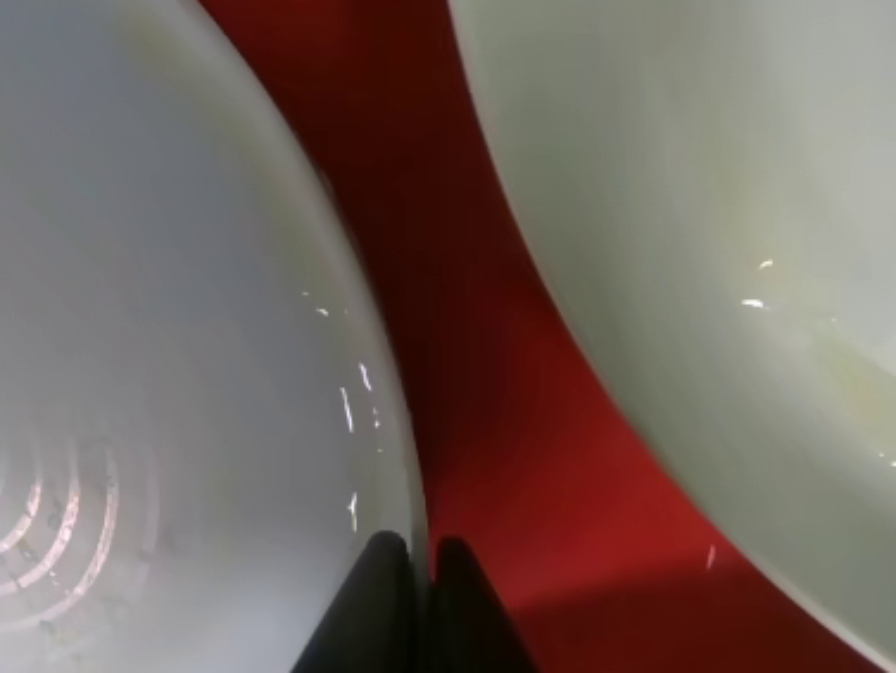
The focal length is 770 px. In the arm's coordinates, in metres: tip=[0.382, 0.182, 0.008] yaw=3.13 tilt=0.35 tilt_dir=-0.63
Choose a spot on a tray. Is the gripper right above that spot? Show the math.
Tray: pixel (495, 388)
Spot straight below the gripper: (445, 515)
Error right in the picture: about 0.007 m
Error up in the picture: about 0.020 m
Picture right, in the arm's axes = (cos(yaw), sin(yaw)) = (cos(3.13), sin(3.13)) = (-1.000, 0.012)
Picture up, in the arm's axes = (-sin(yaw), cos(yaw)) = (-0.012, -1.000)
Move = error right * picture right + error up * picture up = 0.007 * (-1.000, 0.012) + 0.020 * (-0.012, -1.000) = (-0.007, -0.020) m
Goal = tip + move = (0.382, 0.182) + (-0.007, -0.020) = (0.375, 0.162) m
Length of the move = sqrt((-0.007)^2 + (-0.020)^2) = 0.021 m
Lined up (within 0.02 m)? 0.021 >= 0.02, so no
